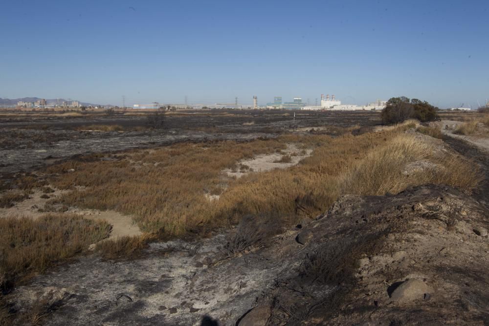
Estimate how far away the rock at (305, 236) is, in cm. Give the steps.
Edges: (310, 230), (298, 243)
True size: about 28.1 cm
Size in the image = sqrt((310 - 298)^2 + (243 - 230)^2) = 18 px
Focal length: about 370 px
Depth = focal length * true size / size in the image = 370 * 28.1 / 18 = 577.6 cm
